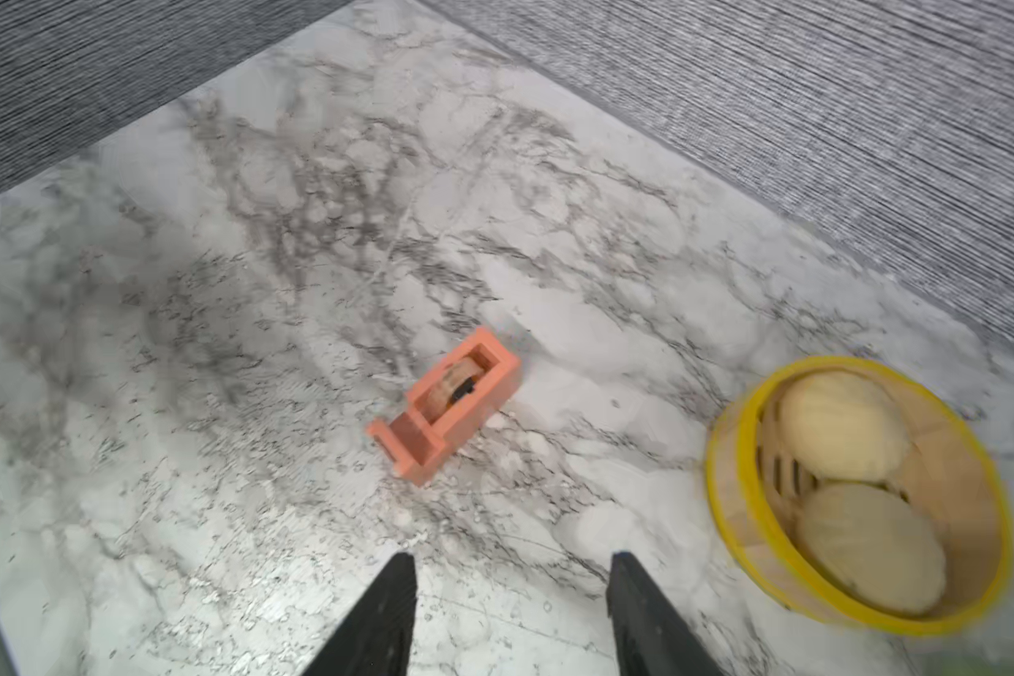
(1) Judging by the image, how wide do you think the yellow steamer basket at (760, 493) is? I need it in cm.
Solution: 17.8 cm or so.
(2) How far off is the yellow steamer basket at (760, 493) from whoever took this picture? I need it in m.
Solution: Looks like 0.270 m.
